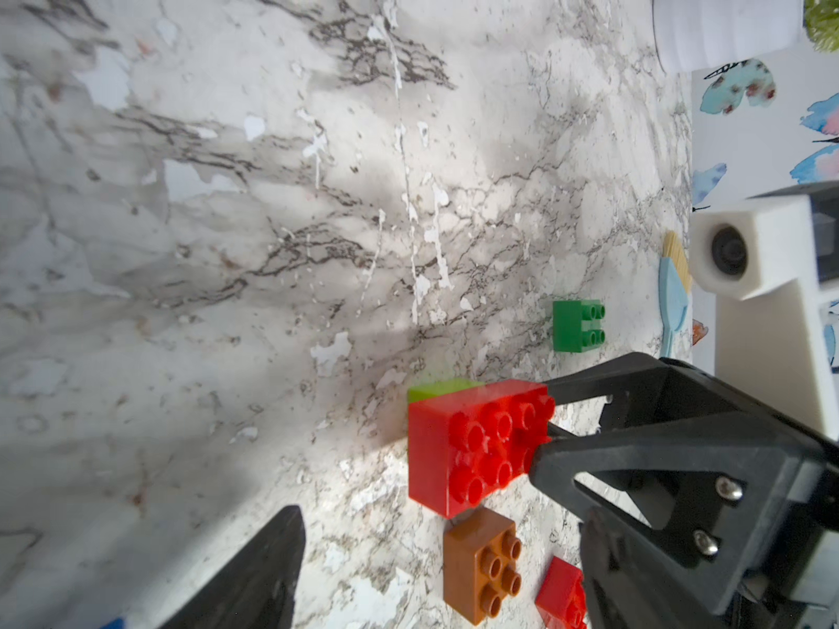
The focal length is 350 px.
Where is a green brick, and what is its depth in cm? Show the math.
Location: (577, 317)
Edge pixels: (553, 326), (600, 326)
Span in pixels = 600 − 553 = 47 px
Real span ≈ 3.2 cm
Depth = focal length × real span ÷ span in pixels = 350 × 3.2 ÷ 47 = 23.8 cm
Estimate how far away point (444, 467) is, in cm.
10.6
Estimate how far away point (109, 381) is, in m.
0.082
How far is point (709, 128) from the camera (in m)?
0.571
